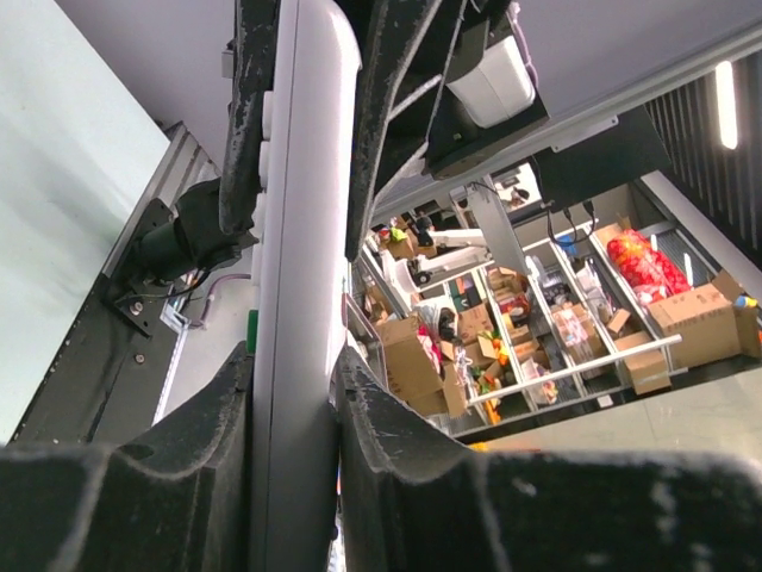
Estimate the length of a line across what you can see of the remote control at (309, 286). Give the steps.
Physical span ≈ 1.7 cm
Opposite edges: (259, 284), (342, 288)
Span in the image = √((342 − 259)² + (288 − 284)²) = 83 px
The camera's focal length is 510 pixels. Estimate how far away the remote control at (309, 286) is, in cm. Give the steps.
Depth = focal length × physical span ÷ span in the image = 510 × 1.7 ÷ 83 = 10.4 cm
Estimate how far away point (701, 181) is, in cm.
394.8
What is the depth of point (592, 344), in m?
4.032
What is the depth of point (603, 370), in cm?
392.6
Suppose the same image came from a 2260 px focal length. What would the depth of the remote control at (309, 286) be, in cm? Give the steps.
Depth = focal length × physical span ÷ span in the image = 2260 × 1.7 ÷ 83 = 46.3 cm
